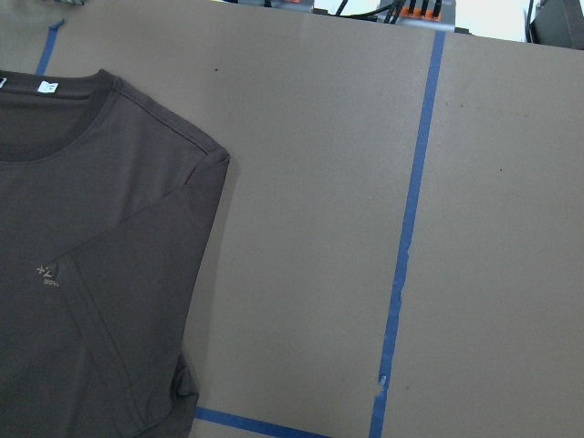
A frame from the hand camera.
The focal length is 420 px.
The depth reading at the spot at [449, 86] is 0.415 m.
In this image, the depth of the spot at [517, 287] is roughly 0.373 m.
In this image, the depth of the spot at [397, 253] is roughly 0.385 m.
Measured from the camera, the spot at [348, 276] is 0.383 m away.
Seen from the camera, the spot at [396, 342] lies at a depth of 0.369 m.
